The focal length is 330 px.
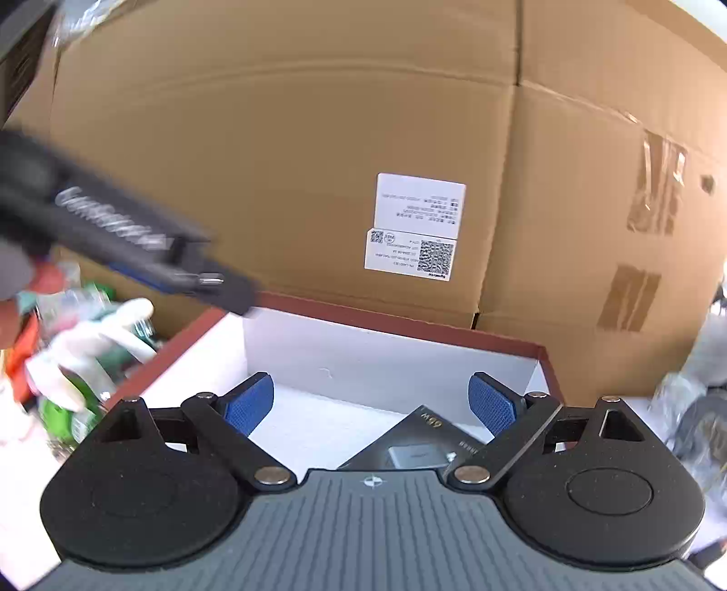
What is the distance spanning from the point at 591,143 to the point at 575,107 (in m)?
0.036

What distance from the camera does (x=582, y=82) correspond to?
0.216 meters

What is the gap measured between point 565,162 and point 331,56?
0.234m

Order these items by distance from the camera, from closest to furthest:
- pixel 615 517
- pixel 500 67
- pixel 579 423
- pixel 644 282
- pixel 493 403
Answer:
1. pixel 615 517
2. pixel 579 423
3. pixel 493 403
4. pixel 500 67
5. pixel 644 282

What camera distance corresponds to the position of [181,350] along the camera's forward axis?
229 mm

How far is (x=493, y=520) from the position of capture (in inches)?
1.72

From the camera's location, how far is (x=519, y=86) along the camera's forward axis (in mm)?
233

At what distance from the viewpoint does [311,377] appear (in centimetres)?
32.9

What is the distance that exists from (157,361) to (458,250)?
0.895 feet

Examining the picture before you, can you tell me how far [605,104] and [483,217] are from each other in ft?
0.557

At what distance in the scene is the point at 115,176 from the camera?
35.4 centimetres

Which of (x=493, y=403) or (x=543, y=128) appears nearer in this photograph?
(x=493, y=403)

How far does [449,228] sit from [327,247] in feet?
0.399

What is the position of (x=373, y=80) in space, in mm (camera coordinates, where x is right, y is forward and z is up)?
(1, 257, 190)

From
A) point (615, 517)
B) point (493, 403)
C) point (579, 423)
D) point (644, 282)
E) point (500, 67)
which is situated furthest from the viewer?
point (644, 282)

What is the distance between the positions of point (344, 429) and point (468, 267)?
193 mm

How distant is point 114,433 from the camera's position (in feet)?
0.207

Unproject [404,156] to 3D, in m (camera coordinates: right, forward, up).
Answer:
(0.028, 0.283, 0.123)

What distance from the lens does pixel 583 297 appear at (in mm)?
305

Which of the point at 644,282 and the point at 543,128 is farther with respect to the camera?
the point at 644,282

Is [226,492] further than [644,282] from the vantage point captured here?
No

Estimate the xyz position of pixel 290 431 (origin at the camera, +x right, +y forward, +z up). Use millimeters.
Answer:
(-75, 287, -124)

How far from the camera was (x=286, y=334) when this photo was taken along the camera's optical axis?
0.318m
